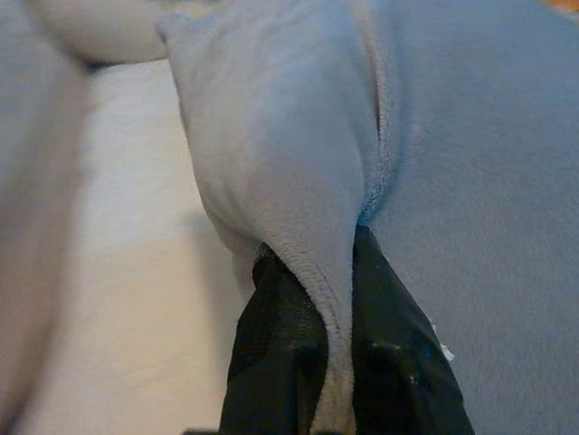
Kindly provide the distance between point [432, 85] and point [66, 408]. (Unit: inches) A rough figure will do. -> 12 inches
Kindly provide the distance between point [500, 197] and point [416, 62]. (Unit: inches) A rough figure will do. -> 2 inches
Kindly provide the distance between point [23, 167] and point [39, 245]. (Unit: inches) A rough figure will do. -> 4 inches
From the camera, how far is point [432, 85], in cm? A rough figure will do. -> 12 centimeters
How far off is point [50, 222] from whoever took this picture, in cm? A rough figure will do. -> 40 centimeters
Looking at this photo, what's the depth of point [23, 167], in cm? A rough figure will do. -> 40 centimeters
